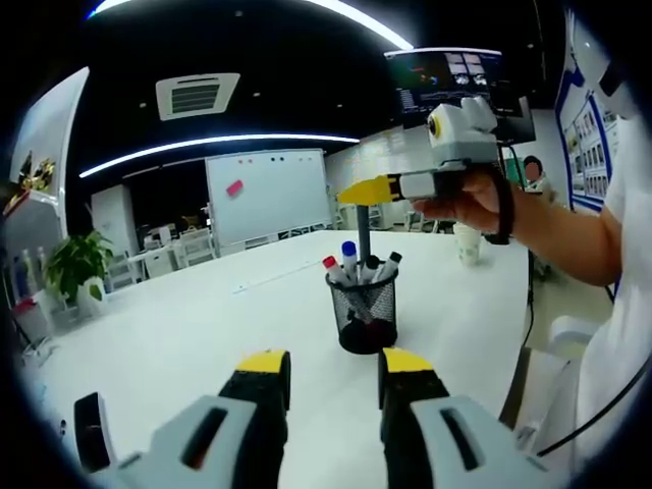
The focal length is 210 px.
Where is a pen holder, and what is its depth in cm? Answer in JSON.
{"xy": [365, 308], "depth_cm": 22.7}
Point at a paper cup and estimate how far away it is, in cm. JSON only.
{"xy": [467, 236], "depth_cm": 41.7}
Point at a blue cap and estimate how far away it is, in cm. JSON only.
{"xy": [347, 247], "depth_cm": 20.4}
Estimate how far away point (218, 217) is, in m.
1.195
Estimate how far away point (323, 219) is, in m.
1.658
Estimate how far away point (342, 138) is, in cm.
512.4
